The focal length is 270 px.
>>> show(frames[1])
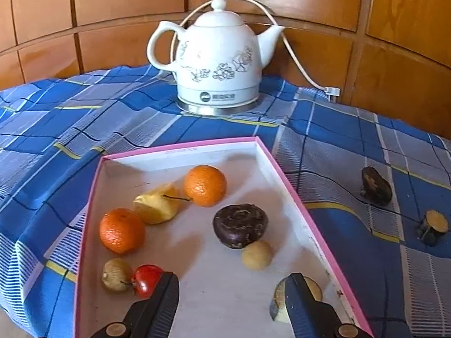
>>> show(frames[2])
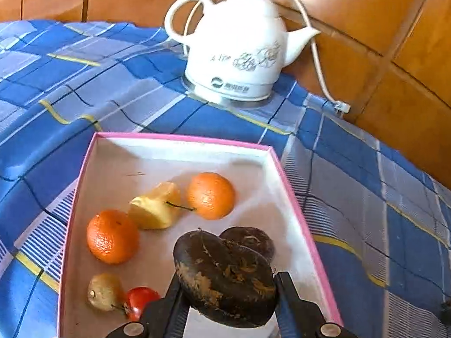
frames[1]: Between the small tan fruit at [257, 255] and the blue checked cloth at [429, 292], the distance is 7 in.
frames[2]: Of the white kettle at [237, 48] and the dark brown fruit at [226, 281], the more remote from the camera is the white kettle.
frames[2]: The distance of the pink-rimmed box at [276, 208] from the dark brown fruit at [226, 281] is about 7 in.
